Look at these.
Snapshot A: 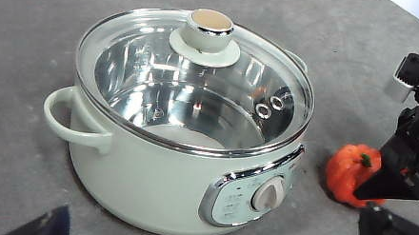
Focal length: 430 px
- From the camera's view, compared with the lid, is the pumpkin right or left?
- Right.
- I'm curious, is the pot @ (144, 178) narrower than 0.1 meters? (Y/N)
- N.
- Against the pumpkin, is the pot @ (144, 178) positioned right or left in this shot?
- Left.
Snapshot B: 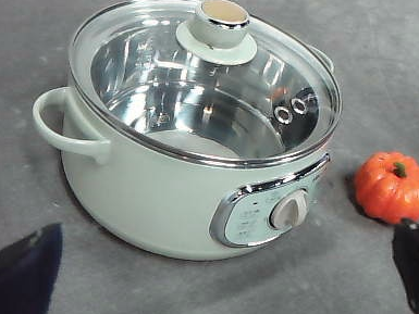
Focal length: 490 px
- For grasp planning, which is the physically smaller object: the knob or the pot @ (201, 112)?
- The knob.
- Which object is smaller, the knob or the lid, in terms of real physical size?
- The knob.
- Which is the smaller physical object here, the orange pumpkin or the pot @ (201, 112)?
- The orange pumpkin.
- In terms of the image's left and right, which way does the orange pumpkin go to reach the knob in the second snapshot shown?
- Left.
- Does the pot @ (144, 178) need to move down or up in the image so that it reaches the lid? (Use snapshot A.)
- Up.
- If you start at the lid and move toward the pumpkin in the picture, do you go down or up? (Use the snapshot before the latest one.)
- Down.
